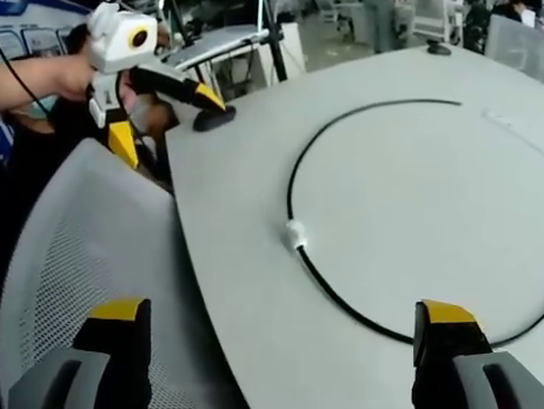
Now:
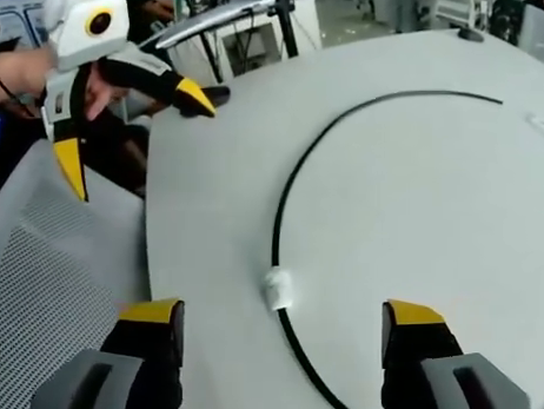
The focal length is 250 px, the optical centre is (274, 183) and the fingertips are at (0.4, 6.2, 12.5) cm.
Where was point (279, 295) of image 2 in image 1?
[297, 237]
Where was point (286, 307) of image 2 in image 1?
[303, 244]
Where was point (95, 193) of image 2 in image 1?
[133, 185]
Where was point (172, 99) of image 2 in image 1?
[193, 101]
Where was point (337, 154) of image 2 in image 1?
[328, 150]
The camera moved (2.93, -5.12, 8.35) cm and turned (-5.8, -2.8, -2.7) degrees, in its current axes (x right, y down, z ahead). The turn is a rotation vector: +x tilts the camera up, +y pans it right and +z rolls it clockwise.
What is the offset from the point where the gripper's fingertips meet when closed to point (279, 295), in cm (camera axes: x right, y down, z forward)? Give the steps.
In image 1: (297, 237)
Lens distortion: too large to triangulate
Depth ≈ 16.5 cm
Right of the camera ≈ 0.4 cm
Down from the camera ≈ 8.0 cm
Offset = (right, down, depth) - fingertips = (0.4, 8.0, 16.5) - (0.4, 6.2, 12.5) = (0.0, 1.8, 4.0) cm
Between the fingers? no
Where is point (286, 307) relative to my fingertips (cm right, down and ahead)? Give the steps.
In image 1: (303, 244)
Lens distortion: too large to triangulate
Depth ≈ 16.2 cm
Right of the camera ≈ 0.9 cm
Down from the camera ≈ 8.8 cm
Offset = (right, down, depth) - fingertips = (0.9, 8.8, 16.2) - (0.4, 6.2, 12.5) = (0.5, 2.6, 3.7) cm
Between the fingers? no
